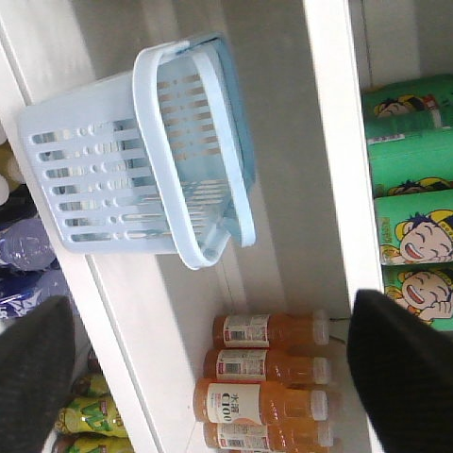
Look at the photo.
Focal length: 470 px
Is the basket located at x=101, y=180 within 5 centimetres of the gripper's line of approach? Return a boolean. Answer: False
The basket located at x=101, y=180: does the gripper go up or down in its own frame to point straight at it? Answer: Down
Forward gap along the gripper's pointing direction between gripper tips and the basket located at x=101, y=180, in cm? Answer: 28.9 centimetres
